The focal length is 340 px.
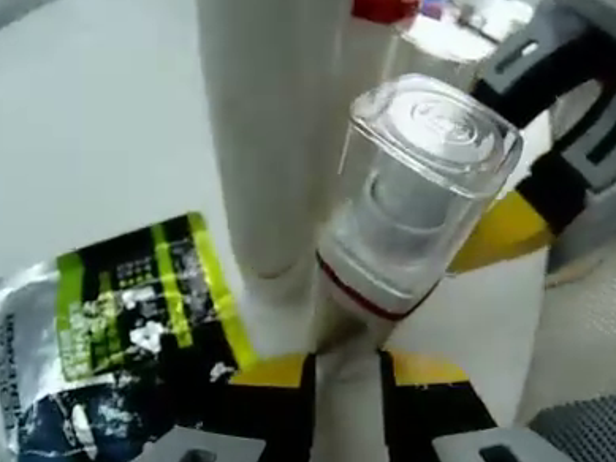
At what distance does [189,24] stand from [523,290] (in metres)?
0.469

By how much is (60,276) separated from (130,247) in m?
0.048

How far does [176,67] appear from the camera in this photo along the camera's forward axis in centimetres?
29.0

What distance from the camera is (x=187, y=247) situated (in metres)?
0.170

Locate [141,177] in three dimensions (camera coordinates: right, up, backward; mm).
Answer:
(-109, 33, -199)

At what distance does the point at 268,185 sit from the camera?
93 mm

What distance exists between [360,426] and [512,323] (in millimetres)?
101

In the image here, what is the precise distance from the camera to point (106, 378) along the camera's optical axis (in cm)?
12.3

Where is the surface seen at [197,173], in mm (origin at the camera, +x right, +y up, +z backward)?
(-71, 36, -205)

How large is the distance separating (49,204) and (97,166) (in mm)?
45

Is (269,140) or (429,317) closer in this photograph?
(269,140)

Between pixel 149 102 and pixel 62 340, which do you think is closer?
pixel 62 340

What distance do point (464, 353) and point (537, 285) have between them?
0.241 feet

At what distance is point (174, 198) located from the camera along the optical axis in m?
0.191

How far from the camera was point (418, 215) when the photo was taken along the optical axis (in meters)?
0.065

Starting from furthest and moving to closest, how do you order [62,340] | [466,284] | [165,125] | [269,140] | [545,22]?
[165,125] → [466,284] → [62,340] → [545,22] → [269,140]

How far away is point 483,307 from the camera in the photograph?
162 millimetres

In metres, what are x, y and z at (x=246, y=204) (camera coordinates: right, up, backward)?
(-0.019, 0.008, -0.099)

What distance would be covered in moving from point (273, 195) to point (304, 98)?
3.1 centimetres

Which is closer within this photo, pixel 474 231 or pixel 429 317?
pixel 474 231

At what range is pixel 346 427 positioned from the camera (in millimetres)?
125

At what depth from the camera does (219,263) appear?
167 millimetres

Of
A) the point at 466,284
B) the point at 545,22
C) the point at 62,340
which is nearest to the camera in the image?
the point at 545,22
